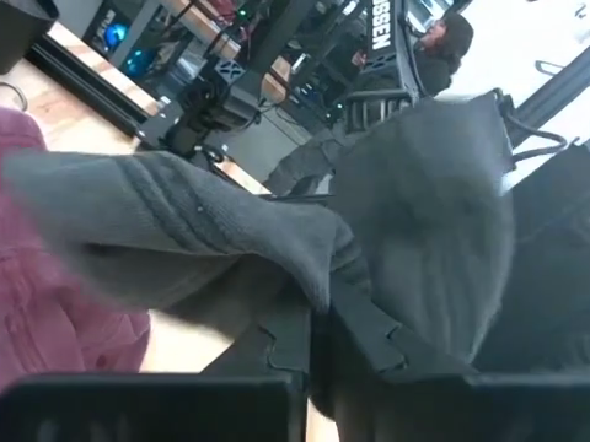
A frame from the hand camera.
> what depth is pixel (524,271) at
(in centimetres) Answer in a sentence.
Pixel (524,271) is at a depth of 233.0 cm.
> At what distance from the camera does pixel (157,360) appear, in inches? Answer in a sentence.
The estimated depth of pixel (157,360) from the camera is 14.2 in.
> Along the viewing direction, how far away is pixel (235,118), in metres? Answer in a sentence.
Measured from the camera, pixel (235,118) is 0.584 m away.
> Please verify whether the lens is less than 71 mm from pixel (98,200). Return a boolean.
false
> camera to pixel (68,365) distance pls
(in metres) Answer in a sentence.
In camera coordinates, pixel (68,365) has a depth of 0.245 m.
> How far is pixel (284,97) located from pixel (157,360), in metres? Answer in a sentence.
The real-world distance between pixel (284,97) and pixel (157,360) is approximately 1.530 m.
